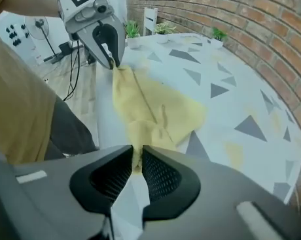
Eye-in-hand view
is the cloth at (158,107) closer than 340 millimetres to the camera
Yes.

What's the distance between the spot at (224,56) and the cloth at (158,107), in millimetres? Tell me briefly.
~412 millimetres

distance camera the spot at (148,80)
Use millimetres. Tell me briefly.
Close to 229 millimetres.

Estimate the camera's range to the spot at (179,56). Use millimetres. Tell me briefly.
Its depth is about 294 millimetres.

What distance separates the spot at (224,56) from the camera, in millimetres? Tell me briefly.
Roughly 320 millimetres from the viewpoint.

